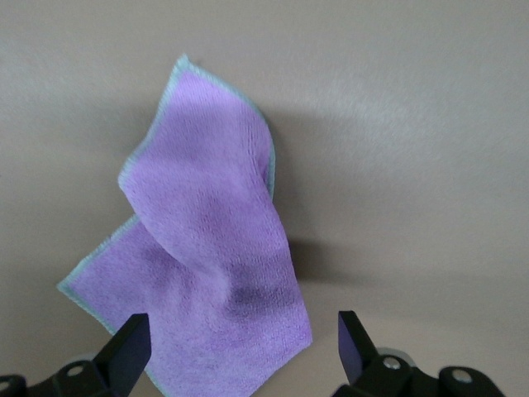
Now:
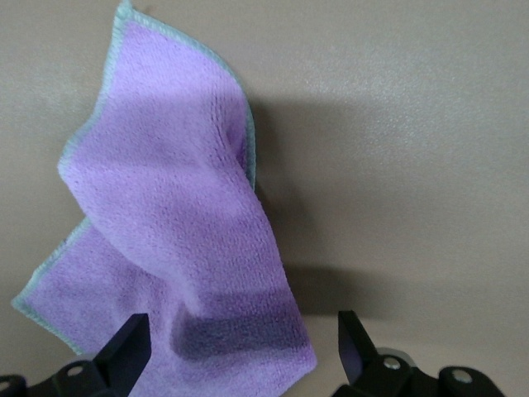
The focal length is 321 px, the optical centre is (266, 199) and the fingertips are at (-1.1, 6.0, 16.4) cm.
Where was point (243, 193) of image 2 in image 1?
[268, 208]
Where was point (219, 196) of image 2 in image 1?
[248, 209]
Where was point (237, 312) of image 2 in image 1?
[260, 297]
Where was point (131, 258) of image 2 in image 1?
[173, 253]
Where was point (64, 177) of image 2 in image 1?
[124, 187]
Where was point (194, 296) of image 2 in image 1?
[228, 283]
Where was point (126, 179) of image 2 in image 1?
[173, 191]
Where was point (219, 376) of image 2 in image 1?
[239, 347]
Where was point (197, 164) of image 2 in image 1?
[232, 184]
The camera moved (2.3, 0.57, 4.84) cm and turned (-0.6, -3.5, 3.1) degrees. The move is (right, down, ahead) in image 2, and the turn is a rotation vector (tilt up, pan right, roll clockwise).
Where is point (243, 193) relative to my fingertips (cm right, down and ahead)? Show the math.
Same point in image 1: (268, 208)
Lens distortion: small
With the camera's turn undone = (268, 208) rotated by (0.6, 3.5, -3.1) degrees = (288, 204)
Shift in x = 288 - 243 = 45 px
Pixels from centre = 288 - 266 = 22 px
Depth = (focal length * move right - pixels from centre * move ahead) / shift = (321 * 2.3 - 22 * 4.84) / 45 = (738.3 - 106.48) / 45 = 631.82 / 45 = 14.0 cm
Right of the camera = (x - centre x) * depth / focal length = (243 - 266) * 14.0 / 321 = -1.0 cm
Down from the camera = (y - centre y) * depth / focal length = (193 - 199) * 14.0 / 321 = -0.3 cm
From the fingertips = (right, down, depth) - fingertips = (-1.0, -0.3, 14.0) - (-1.1, 6.0, 16.4) = (0.1, -6.3, -2.4) cm
Would the fingertips close on that exact spot? no
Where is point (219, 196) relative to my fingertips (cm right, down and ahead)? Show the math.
Same point in image 1: (248, 209)
Lens distortion: small
With the camera's turn undone = (248, 209) rotated by (0.6, 3.5, -3.1) degrees = (268, 206)
Shift in x = 268 - 219 = 49 px
Pixels from centre = 268 - 266 = 2 px
Depth = (focal length * move right - pixels from centre * move ahead) / shift = (321 * 2.3 - 2 * 4.84) / 49 = (738.3 - 9.68) / 49 = 728.62 / 49 = 14.9 cm
Right of the camera = (x - centre x) * depth / focal length = (219 - 266) * 14.9 / 321 = -2.2 cm
Down from the camera = (y - centre y) * depth / focal length = (196 - 199) * 14.9 / 321 = -0.1 cm
From the fingertips = (right, down, depth) - fingertips = (-2.2, -0.1, 14.9) - (-1.1, 6.0, 16.4) = (-1.1, -6.1, -1.5) cm
Would the fingertips close on that exact spot? no
